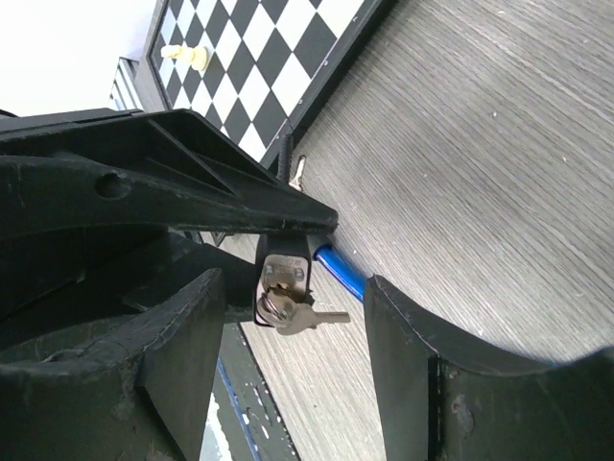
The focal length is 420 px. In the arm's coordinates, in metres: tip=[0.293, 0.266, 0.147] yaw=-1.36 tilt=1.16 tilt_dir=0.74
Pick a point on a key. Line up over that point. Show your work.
Key: pixel (301, 162)
Where the gripper would land: (293, 278)
Offset right in the image: about -0.147 m
Offset up in the image: about 0.081 m
Image right, in the arm's axes = (cos(yaw), sin(yaw)) = (cos(-1.36), sin(-1.36)) = (0.209, -0.978)
Image up, in the arm's axes = (-sin(yaw), cos(yaw)) = (0.978, 0.209)
Move = offset right * image right + offset up * image up = -0.147 * (0.209, -0.978) + 0.081 * (0.978, 0.209) = (0.048, 0.161) m
Goal = tip + move = (0.293, 0.266) + (0.048, 0.161) = (0.341, 0.427) m
Length of the move = sqrt(0.048^2 + 0.161^2) = 0.168 m
Lined up before moving (within 0.02 m)? 0.168 >= 0.02, so no
